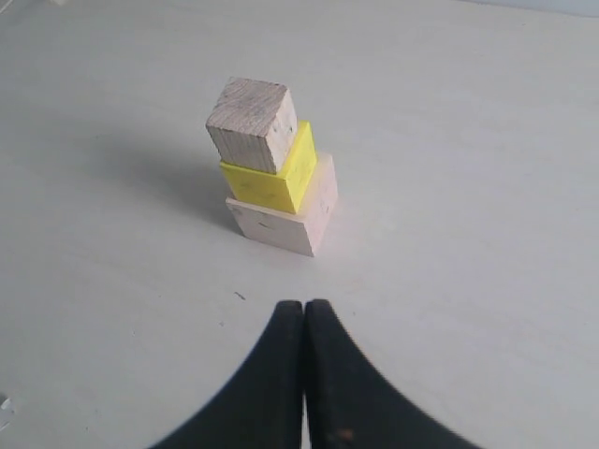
[request] Out of the large pale wooden cube located at (298, 233) and the medium bare-wood cube located at (253, 121), which one is the farther away?
[reply] The large pale wooden cube.
[request] Can you estimate how wide the medium bare-wood cube located at (253, 121) actually is (mm)? No need to be exact.
[reply] 68 mm.
[request] Kindly provide the distance between the large pale wooden cube located at (298, 233) and the yellow cube located at (279, 192). In mm, please. No need to be exact.
[reply] 64 mm.
